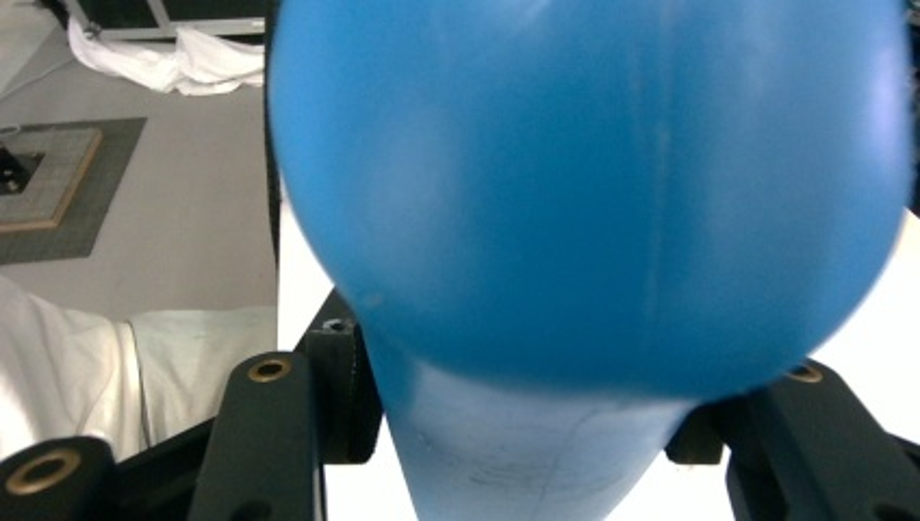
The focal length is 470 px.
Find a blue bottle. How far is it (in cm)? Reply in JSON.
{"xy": [599, 179], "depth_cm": 4.1}
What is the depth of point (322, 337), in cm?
8.3
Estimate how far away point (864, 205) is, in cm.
4.3
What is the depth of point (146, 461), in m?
0.063
